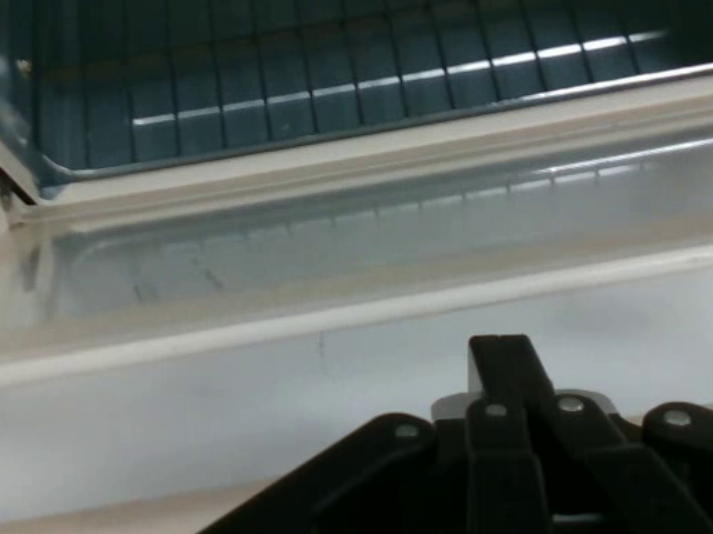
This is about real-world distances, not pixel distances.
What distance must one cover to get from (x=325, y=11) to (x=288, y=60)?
3.9 centimetres

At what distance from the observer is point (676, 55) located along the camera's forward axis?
464mm

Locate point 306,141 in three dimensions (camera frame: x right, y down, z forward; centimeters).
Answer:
(-2.6, -6.5, 43.6)

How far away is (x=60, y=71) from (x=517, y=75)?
25.5 centimetres

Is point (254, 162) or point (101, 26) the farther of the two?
point (101, 26)

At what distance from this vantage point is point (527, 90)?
471mm

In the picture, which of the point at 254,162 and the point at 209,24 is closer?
the point at 254,162

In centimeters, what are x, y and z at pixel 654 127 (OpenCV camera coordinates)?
(16.1, -7.5, 45.5)

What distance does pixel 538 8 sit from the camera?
19.19 inches

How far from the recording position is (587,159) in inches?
17.99

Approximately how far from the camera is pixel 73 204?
44.3 cm

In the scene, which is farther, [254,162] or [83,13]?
[83,13]

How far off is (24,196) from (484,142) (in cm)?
23.7

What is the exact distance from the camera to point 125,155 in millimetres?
458

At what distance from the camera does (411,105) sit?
1.548ft

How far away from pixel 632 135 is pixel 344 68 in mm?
164

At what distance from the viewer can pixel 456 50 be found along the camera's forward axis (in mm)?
482

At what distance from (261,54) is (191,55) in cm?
4.1

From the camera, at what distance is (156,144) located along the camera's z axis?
46.2 cm

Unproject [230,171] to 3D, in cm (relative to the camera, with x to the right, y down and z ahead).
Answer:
(-6.5, -4.9, 43.5)

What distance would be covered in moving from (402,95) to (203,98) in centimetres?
11.2
